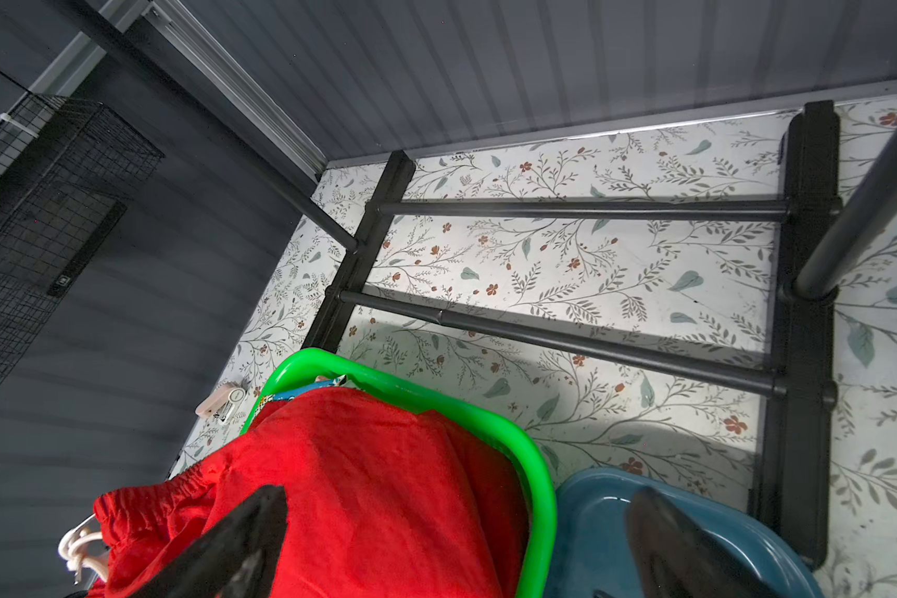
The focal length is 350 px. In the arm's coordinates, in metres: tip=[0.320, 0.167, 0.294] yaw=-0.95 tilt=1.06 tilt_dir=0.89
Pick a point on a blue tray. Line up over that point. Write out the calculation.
Blue tray: pixel (592, 529)
Spot straight below the gripper: (596, 524)
Error right in the image ≈ -0.004 m
Error up in the image ≈ -0.004 m
Image right, in the arm's axes = (cos(yaw), sin(yaw)) = (cos(-0.95), sin(-0.95)) = (0.582, -0.813)
Image up, in the arm's axes = (-sin(yaw), cos(yaw)) = (0.813, 0.582)
Move = error right · image right + error up · image up = -0.004 · (0.582, -0.813) + (-0.004) · (0.813, 0.582) = (-0.006, 0.001) m
New position = tip + move = (0.320, 0.167) + (-0.006, 0.001) = (0.314, 0.168) m
Distance to move = √((-0.006)² + 0.001²) = 0.006 m
Lined up before the move (within 0.02 m)? 0.006 < 0.02, so yes
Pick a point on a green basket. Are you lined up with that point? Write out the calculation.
Green basket: pixel (538, 513)
Spot straight below the gripper: (596, 524)
Error right in the image ≈ -0.027 m
Error up in the image ≈ 0.005 m
Image right, in the arm's axes = (cos(yaw), sin(yaw)) = (cos(-0.95), sin(-0.95)) = (0.582, -0.813)
Image up, in the arm's axes = (-sin(yaw), cos(yaw)) = (0.813, 0.582)
Move = error right · image right + error up · image up = -0.027 · (0.582, -0.813) + 0.005 · (0.813, 0.582) = (-0.012, 0.025) m
New position = tip + move = (0.320, 0.167) + (-0.012, 0.025) = (0.308, 0.192) m
Distance to move = √((-0.012)² + 0.025²) = 0.028 m
Lined up (within 0.02 m)? 0.028 ≥ 0.02, so no
